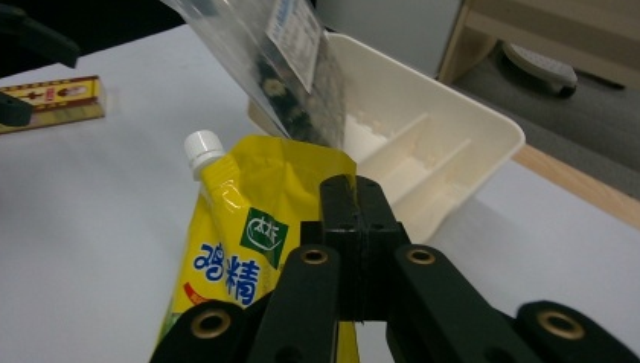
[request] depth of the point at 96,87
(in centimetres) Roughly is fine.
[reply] 39 centimetres
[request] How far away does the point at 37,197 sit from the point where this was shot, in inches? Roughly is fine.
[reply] 12 inches
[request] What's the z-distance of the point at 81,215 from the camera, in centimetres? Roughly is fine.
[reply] 30 centimetres
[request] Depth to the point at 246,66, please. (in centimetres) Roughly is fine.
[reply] 22 centimetres
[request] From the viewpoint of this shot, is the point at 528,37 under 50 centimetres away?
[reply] No
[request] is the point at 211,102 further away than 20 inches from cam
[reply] No
